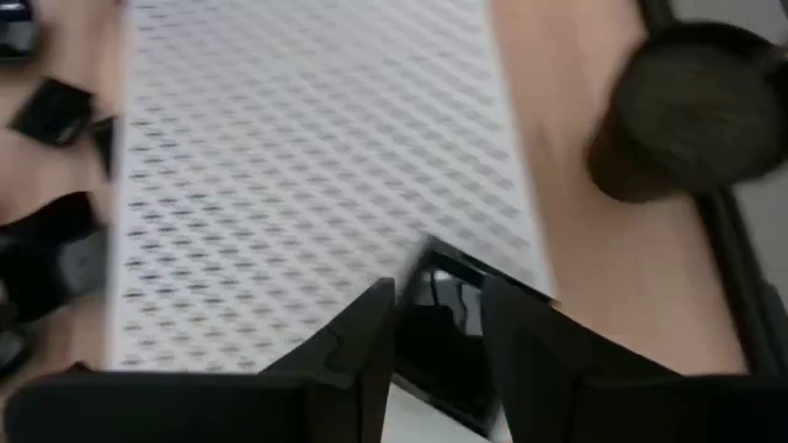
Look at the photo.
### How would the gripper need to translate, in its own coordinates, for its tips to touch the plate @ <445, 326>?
0.9 centimeters right, 3.9 centimeters down, 4.0 centimeters forward

